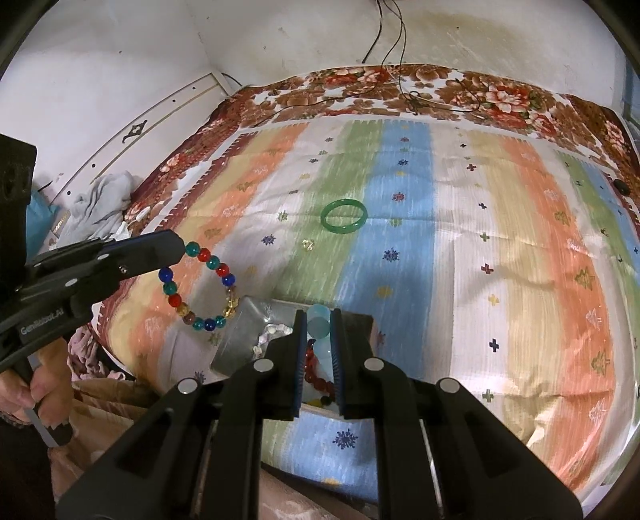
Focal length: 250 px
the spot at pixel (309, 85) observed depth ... 85.8 cm
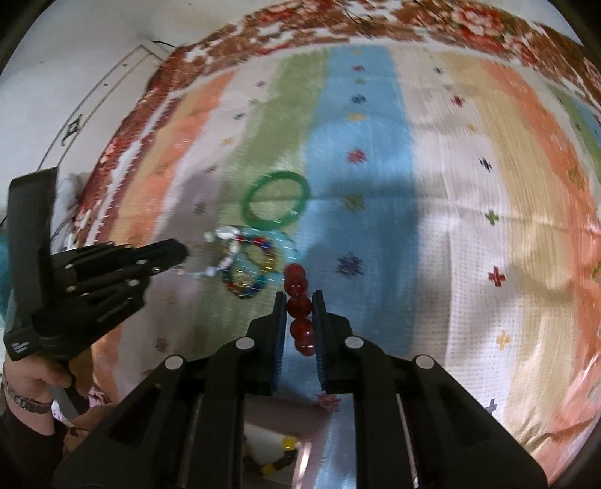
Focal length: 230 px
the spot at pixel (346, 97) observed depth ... 27.1 cm
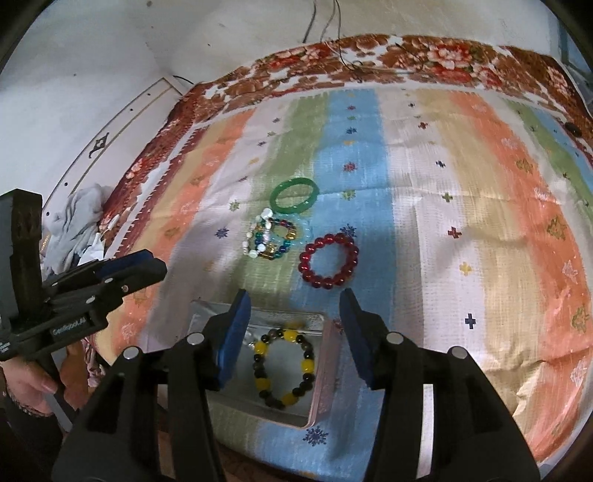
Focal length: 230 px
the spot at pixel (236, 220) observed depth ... 35.1 cm
